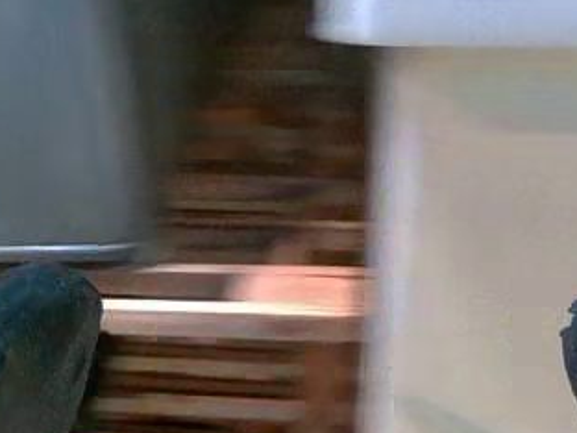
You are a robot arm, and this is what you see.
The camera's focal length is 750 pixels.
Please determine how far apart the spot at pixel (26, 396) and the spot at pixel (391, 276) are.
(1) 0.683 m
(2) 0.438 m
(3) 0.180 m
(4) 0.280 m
(3)
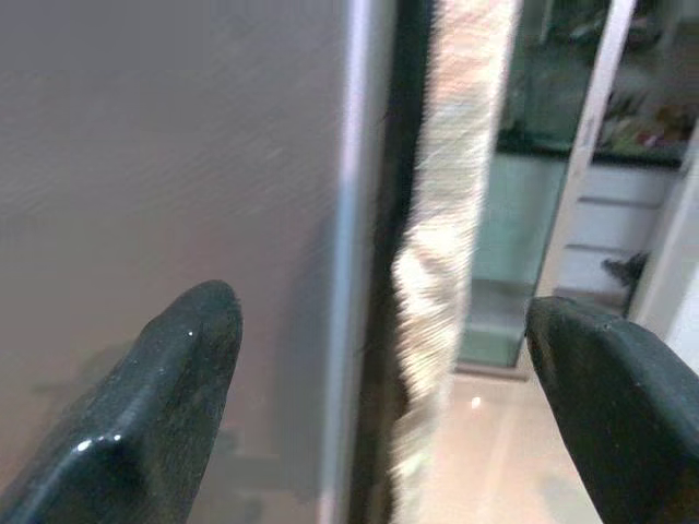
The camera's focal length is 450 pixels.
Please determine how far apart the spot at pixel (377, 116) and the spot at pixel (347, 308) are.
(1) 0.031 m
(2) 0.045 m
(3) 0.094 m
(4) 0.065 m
(4)
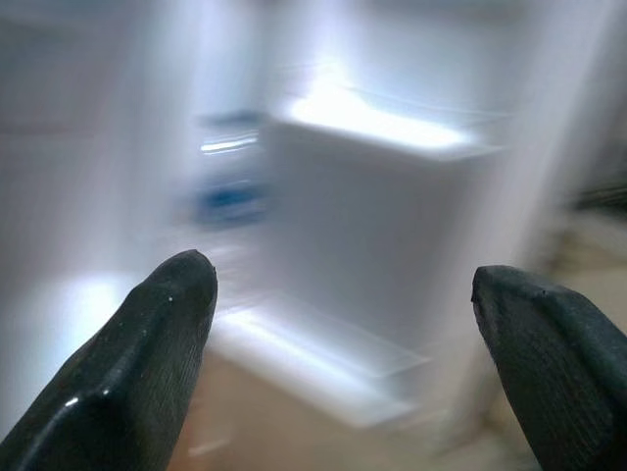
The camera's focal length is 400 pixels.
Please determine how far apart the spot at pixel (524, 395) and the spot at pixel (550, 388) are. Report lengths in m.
0.008 m
